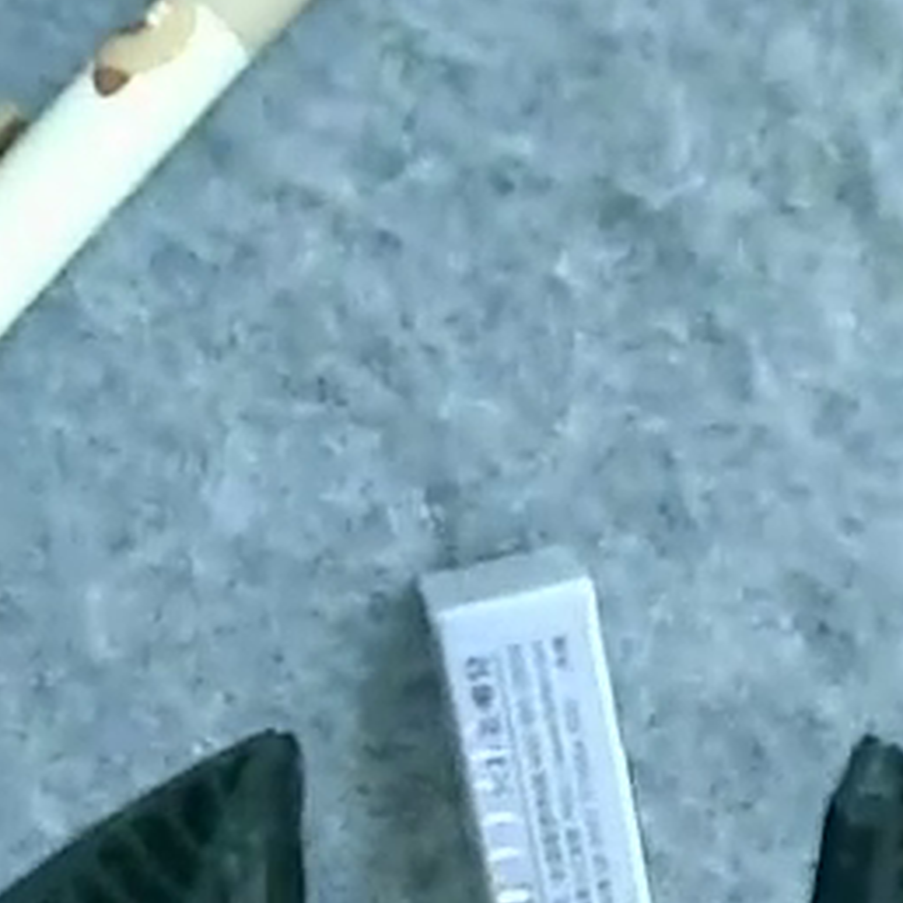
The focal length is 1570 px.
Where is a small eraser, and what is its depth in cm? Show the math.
Pixel: (551, 862)
Edge pixels: (488, 878), (642, 845)
Size in pixels = √((642 - 488)² + (878 - 845)²) = 157 px
True size ≈ 1.5 cm
Distance = focal length × true size / size in pixels = 1570 × 1.5 / 157 = 15.0 cm
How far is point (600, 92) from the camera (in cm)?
15.4
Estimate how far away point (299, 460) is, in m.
0.159
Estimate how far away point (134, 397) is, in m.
0.157
